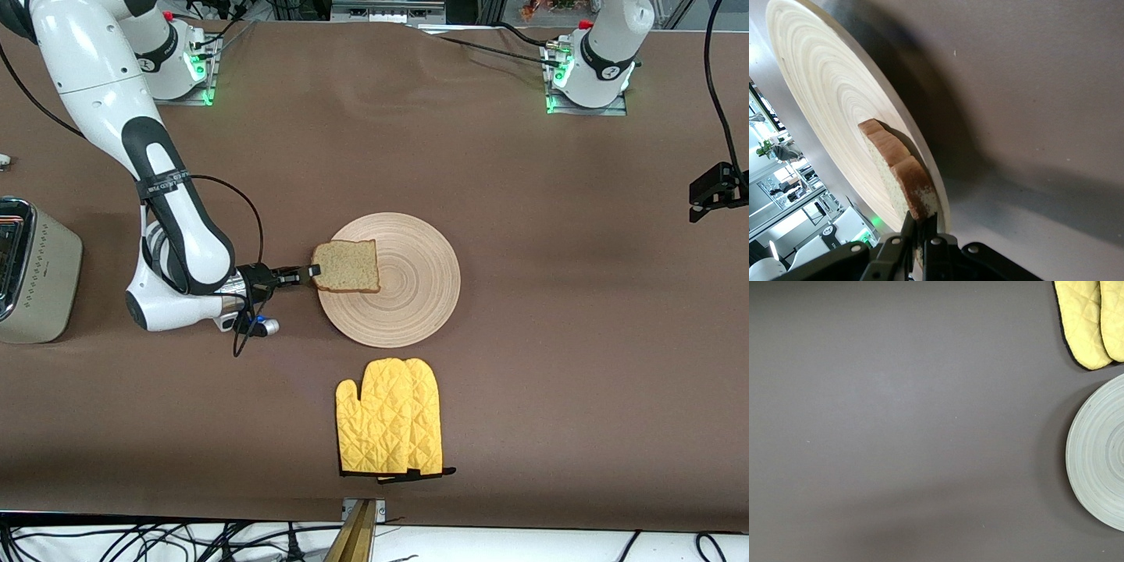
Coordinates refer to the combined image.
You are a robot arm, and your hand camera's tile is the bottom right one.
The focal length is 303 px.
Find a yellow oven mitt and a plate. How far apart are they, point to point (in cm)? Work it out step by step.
Yellow oven mitt: pixel (1102, 314), depth ≈ 52.0 cm
Plate: pixel (1114, 454), depth ≈ 54.4 cm
Gap in the image plane ≈ 24.8 cm
Depth gap = 54.4 - 52.0 = 2.4 cm
Distance = sqrt(gap in the image plane^2 + depth gap^2) = sqrt(24.8^2 + 2.4^2) = 24.9 cm
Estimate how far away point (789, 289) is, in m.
0.55
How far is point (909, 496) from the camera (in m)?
0.57
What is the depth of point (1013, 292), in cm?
53.6
